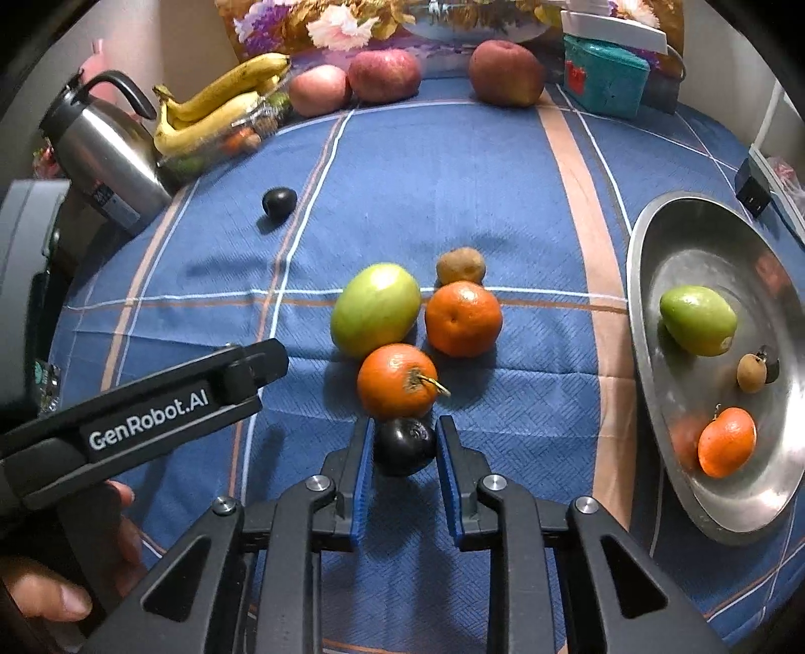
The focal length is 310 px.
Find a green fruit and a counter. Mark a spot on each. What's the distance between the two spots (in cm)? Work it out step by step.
Green fruit: pixel (375, 310), depth ≈ 13.8 cm
Counter: pixel (453, 176), depth ≈ 19.7 cm
Offset in the image plane ≈ 11.7 cm
Depth offset = 19.7 − 13.8 = 5.9 cm
Distance = √(offset in the image plane² + depth offset²) = √(11.7² + 5.9²) = 13.1 cm
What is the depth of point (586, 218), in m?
0.17
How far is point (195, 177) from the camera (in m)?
0.30
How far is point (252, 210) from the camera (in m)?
0.23
